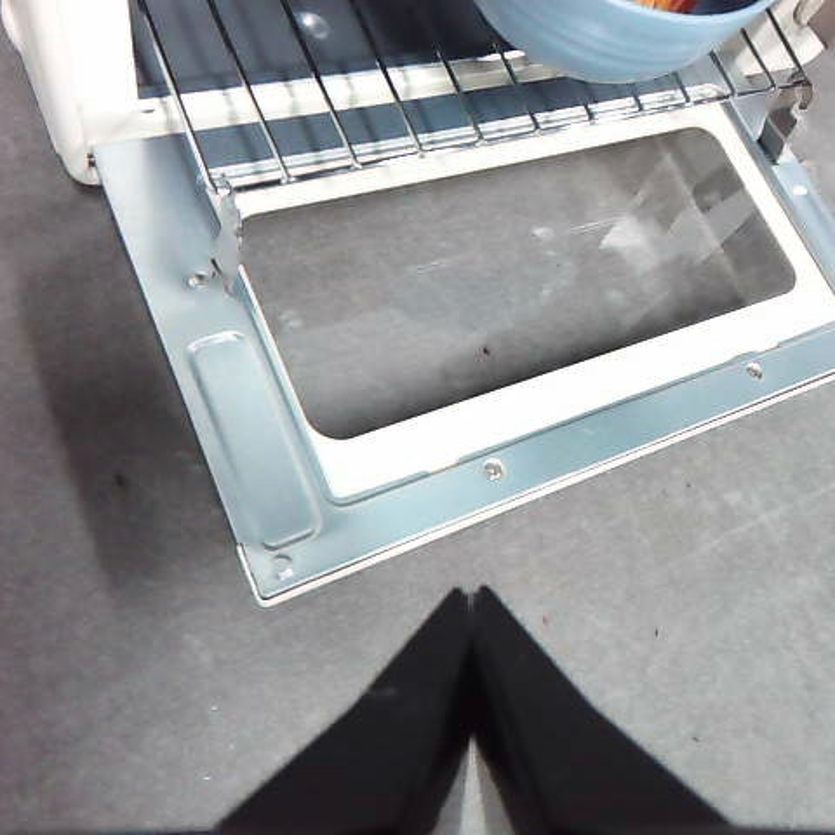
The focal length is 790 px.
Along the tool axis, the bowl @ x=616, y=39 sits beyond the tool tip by 18.0 cm.
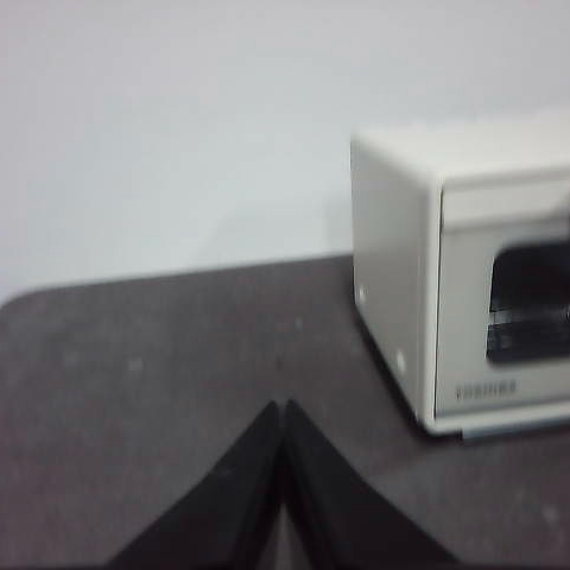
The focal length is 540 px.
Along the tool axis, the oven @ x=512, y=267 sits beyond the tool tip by 20.2 cm.
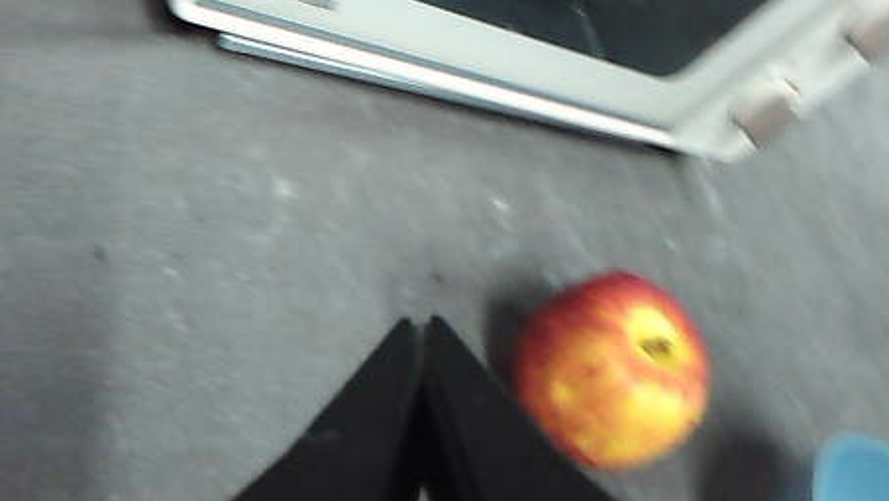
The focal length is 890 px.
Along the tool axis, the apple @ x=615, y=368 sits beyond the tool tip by 18.1 cm.
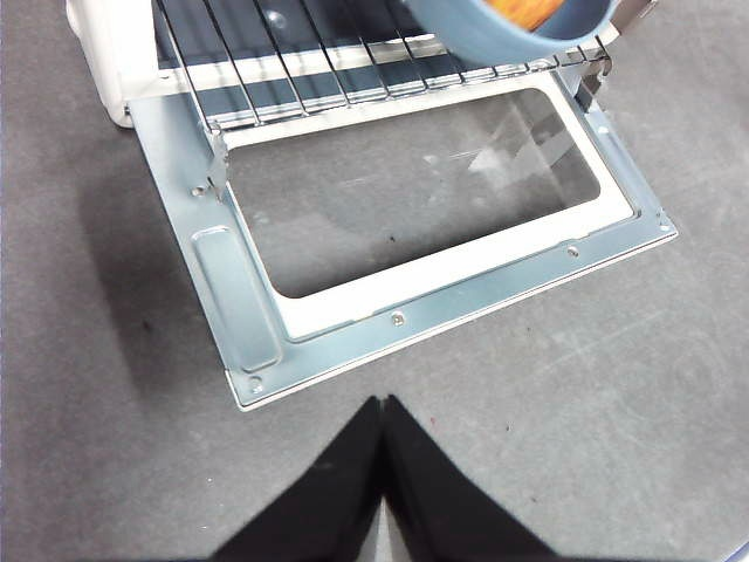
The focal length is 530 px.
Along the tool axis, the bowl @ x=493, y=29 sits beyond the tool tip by 14.5 cm.
